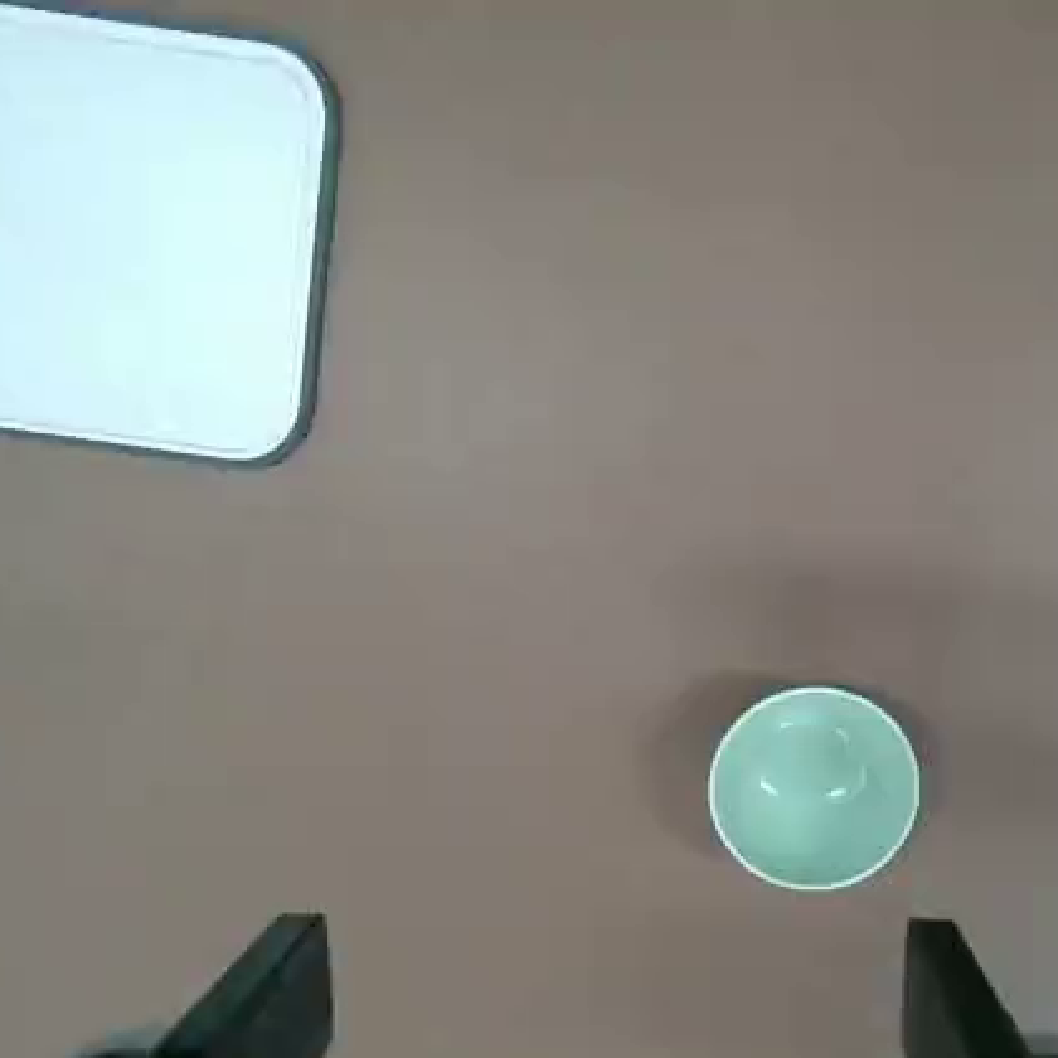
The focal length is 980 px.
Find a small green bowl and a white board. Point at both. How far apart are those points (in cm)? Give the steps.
Small green bowl: at (812, 774), depth: about 59.4 cm
White board: at (102, 195), depth: about 57.0 cm
Gap in the image plane: about 54.3 cm
Depth gap = 59.4 - 57.0 = 2.4 cm
Total distance = sqrt(gap in the image plane^2 + depth gap^2) = sqrt(54.3^2 + 2.4^2) = 54.4 cm
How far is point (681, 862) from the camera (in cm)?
62.2
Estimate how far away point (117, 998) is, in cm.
64.2
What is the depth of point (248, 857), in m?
0.63
